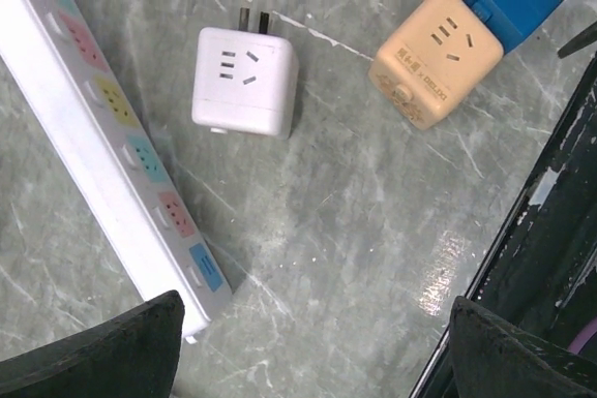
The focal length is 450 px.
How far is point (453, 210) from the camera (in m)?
0.34
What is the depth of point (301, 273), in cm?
34.7
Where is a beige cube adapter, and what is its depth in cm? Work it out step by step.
Pixel: (440, 54)
Endpoints: (401, 26), (468, 92)
Span in pixels = sqrt((468 - 401)^2 + (92 - 26)^2) = 94 px
Actual span: about 5.5 cm
Distance = focal length * actual span / span in pixels = 450 * 5.5 / 94 = 26.3 cm
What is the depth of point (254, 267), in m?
0.35
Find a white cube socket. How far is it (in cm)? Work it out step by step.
Pixel: (248, 61)
Endpoints: (240, 131), (250, 33)
Span in pixels = sqrt((250 - 240)^2 + (131 - 33)^2) = 99 px
Actual span: about 5.7 cm
Distance = focal length * actual span / span in pixels = 450 * 5.7 / 99 = 25.9 cm
